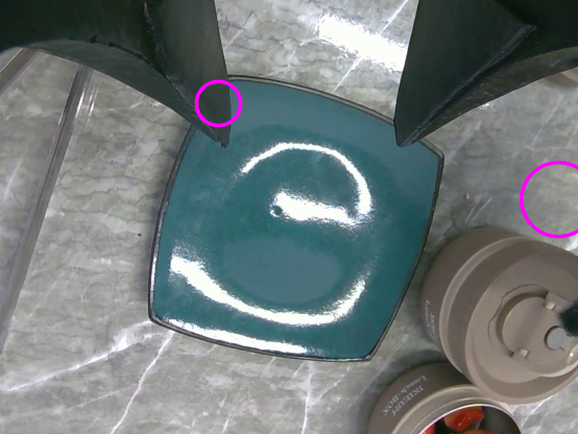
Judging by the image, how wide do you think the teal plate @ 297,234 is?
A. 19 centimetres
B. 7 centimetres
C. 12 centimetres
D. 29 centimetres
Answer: A.
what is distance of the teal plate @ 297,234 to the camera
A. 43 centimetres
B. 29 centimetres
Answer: B.
